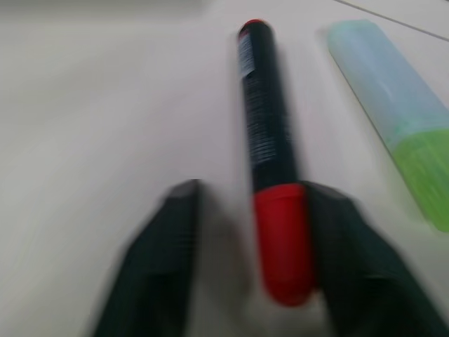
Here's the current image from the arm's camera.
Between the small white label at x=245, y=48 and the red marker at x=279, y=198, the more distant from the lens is the small white label.
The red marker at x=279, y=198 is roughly 1.4 cm across.
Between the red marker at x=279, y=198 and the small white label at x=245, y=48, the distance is 6.7 cm.
